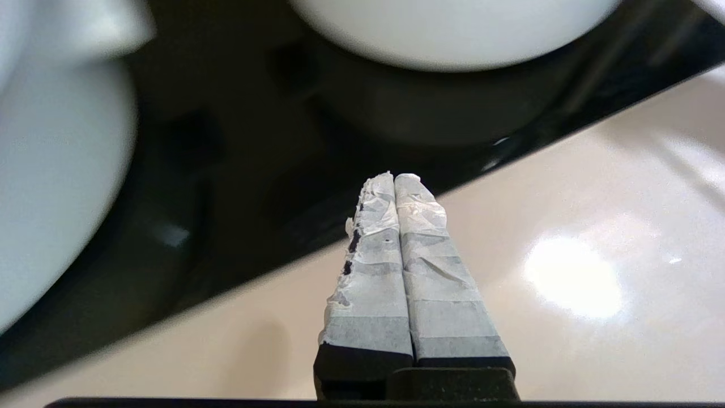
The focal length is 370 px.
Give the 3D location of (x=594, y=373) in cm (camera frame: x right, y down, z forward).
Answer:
(13.8, 9.8, 21.8)

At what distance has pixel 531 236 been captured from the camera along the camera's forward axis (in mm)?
254

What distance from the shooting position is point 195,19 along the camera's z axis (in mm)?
353

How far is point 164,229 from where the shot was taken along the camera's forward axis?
265 millimetres

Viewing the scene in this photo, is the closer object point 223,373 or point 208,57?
point 223,373

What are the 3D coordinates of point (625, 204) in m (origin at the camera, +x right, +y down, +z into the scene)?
(0.185, -0.004, 0.258)

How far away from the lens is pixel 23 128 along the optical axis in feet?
0.642

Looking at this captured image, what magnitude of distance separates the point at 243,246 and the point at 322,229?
5.6 centimetres

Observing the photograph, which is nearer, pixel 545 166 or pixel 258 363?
pixel 258 363

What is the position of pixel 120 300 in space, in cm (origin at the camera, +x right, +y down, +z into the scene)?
(-16.2, 6.0, 24.3)

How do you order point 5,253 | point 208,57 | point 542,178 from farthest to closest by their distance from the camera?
point 208,57 > point 542,178 > point 5,253

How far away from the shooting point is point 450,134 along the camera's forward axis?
0.945 feet

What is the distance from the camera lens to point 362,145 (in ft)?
0.953

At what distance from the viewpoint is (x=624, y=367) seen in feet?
0.717

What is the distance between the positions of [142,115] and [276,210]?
0.502 ft

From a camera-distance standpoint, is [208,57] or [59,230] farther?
[208,57]

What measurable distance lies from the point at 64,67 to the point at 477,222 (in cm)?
28.1

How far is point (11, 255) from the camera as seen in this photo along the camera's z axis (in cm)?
21.2

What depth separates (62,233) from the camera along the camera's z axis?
23.5 cm

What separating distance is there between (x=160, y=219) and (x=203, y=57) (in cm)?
16.0

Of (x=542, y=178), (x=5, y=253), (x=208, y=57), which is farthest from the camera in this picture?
(x=208, y=57)

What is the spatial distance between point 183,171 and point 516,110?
0.267 m

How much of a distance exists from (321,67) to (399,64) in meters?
0.069
